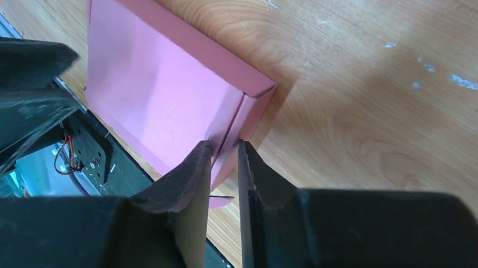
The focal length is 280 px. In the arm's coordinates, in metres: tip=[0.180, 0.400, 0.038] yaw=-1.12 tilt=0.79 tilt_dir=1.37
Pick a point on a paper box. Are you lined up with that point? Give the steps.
Paper box: at (176, 93)
Going straight down, the gripper lands at: (241, 129)
Error right in the image ≈ -0.023 m
Error up in the image ≈ 0.027 m
Image right, in the arm's axes = (cos(yaw), sin(yaw)) = (cos(-1.12), sin(-1.12)) = (0.436, -0.900)
Image up, in the arm's axes = (-sin(yaw), cos(yaw)) = (0.900, 0.436)
Move = error right · image right + error up · image up = -0.023 · (0.436, -0.900) + 0.027 · (0.900, 0.436) = (0.014, 0.032) m
Target = tip + move = (0.180, 0.400) + (0.014, 0.032) = (0.194, 0.432) m
Distance to move = √(0.014² + 0.032²) = 0.035 m
Lined up (within 0.02 m)? 0.035 ≥ 0.02, so no
